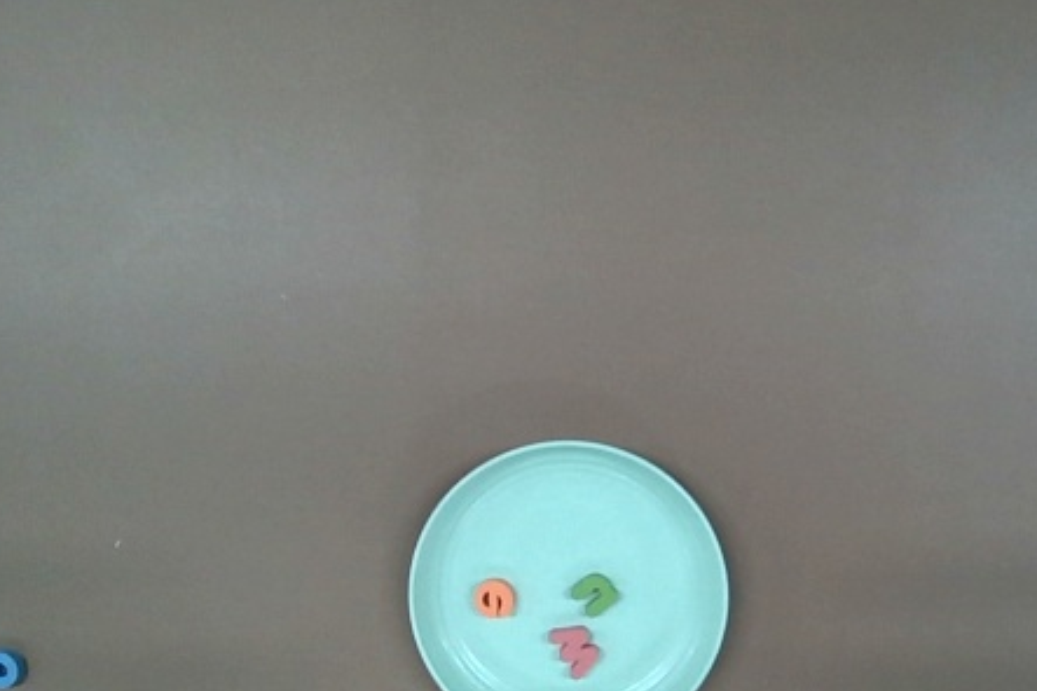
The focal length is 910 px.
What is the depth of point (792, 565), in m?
0.582
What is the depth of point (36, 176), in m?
0.559
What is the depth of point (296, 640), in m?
0.596
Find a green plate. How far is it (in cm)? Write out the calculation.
Pixel: (527, 518)
Edge pixels: (408, 596), (729, 596)
Size in the image = 729 - 408 = 321 px
True size ≈ 20.0 cm
Distance = focal length · true size / size in the image = 910 · 20.0 / 321 = 56.7 cm
